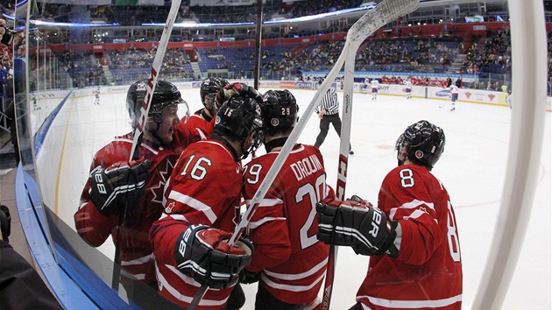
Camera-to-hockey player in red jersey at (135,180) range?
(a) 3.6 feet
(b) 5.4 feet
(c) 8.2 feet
(c)
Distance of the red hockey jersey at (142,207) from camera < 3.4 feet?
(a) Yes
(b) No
(b)
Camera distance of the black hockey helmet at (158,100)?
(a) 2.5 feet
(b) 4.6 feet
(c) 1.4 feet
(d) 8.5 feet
(d)
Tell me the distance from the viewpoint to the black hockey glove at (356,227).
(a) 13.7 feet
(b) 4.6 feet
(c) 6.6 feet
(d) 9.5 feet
(c)
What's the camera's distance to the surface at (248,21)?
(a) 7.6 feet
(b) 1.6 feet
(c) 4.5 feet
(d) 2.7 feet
(a)
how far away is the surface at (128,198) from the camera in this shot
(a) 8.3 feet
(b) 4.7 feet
(a)
